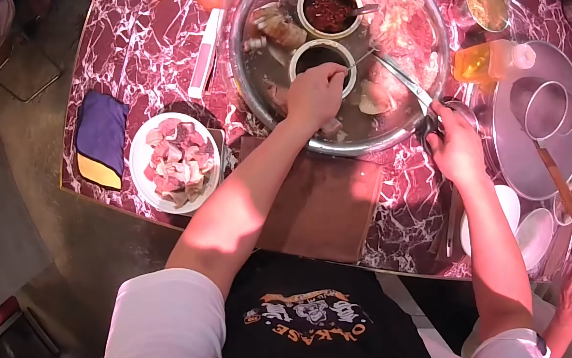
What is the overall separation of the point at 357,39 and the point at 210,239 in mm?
452

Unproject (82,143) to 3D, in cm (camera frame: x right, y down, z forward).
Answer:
(-46.9, -7.6, 55.9)

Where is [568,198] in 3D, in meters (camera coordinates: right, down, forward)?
(0.511, 0.042, 0.356)

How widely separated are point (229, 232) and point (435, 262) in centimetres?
52.0

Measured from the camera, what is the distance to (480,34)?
50.5 cm

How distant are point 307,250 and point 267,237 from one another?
3.46 inches

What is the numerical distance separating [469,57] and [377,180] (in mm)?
325

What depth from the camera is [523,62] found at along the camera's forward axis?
0.33 metres

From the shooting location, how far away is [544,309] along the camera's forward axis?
1.611 ft

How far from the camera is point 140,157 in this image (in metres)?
0.50

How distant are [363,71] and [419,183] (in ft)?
0.85

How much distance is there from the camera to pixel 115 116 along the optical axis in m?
0.54

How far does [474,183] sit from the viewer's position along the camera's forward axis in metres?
0.37

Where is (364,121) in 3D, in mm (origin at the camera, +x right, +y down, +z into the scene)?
(152, -112, 563)

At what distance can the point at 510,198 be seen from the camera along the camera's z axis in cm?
52.1

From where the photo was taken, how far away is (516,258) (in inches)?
12.75

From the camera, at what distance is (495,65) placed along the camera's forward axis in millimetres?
392

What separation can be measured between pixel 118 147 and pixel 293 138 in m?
0.40
